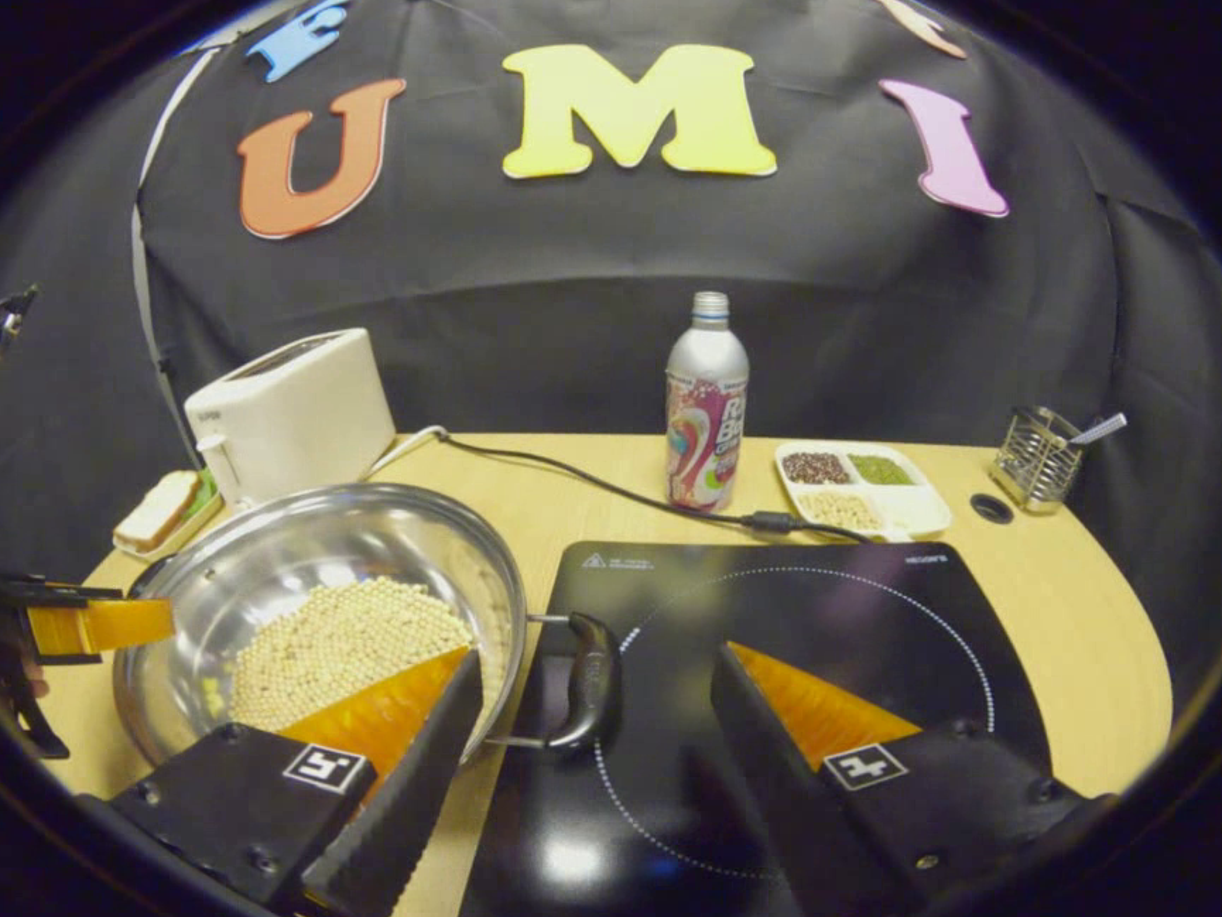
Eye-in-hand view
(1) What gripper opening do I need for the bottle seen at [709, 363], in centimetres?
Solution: 6.2 centimetres
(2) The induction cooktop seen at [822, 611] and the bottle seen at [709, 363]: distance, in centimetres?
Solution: 21.3 centimetres
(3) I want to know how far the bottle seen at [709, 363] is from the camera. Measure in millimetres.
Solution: 327 millimetres
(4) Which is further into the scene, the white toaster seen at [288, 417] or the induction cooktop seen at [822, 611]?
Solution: the white toaster
